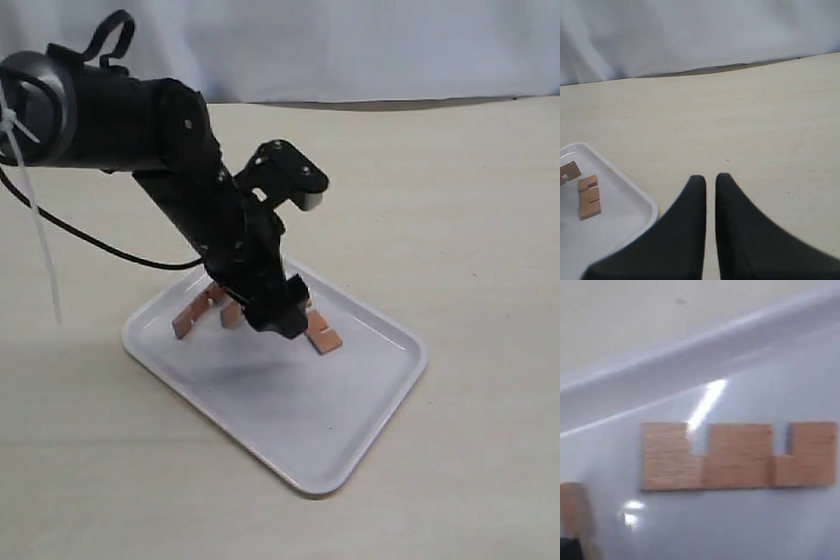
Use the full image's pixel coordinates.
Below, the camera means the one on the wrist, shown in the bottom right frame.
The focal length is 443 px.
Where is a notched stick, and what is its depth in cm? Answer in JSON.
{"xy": [740, 456], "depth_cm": 17.0}
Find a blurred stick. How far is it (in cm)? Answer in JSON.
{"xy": [576, 516], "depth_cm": 14.4}
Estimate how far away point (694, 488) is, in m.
0.17
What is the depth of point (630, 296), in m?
0.17
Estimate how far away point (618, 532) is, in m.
0.17
